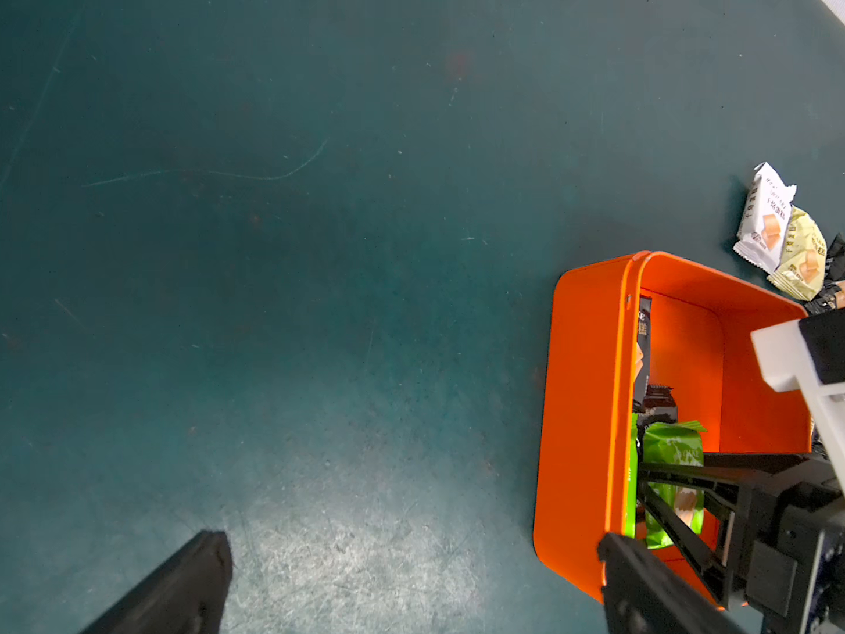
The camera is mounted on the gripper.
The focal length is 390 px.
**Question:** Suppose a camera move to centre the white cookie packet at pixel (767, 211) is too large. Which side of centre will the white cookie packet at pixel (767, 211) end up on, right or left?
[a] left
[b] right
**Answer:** a

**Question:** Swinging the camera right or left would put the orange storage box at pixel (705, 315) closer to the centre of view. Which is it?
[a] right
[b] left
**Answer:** a

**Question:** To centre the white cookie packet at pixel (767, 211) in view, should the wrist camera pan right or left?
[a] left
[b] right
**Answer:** b

